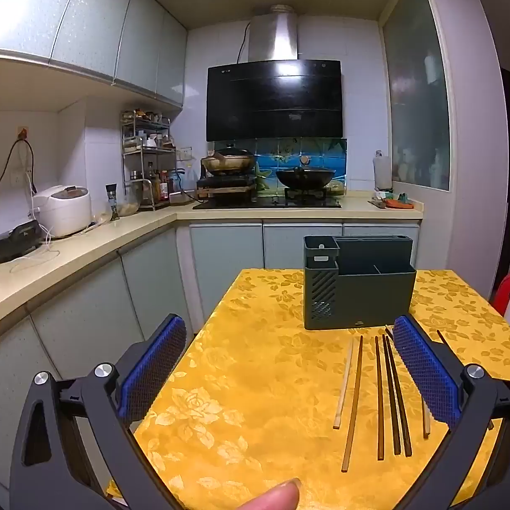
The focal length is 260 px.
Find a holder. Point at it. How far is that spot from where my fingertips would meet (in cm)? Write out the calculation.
Where the fingertips would meet: pixel (287, 313), depth ≈ 13.1 cm
Holder: pixel (359, 290), depth ≈ 44.2 cm
Forward = object depth - fingertip depth = 44.2 - 13.1 = 31.1 cm
Right of the fingertips ≈ 12.8 cm
Down from the fingertips ≈ 4.4 cm
Total distance = √(forward² + right² + down²) = √(31.1² + 12.8² + 4.4²) = 33.9 cm
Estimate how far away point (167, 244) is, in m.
1.117
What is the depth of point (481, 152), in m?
0.749
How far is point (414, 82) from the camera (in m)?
1.016
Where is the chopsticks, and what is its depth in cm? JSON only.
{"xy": [380, 398], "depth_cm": 29.4}
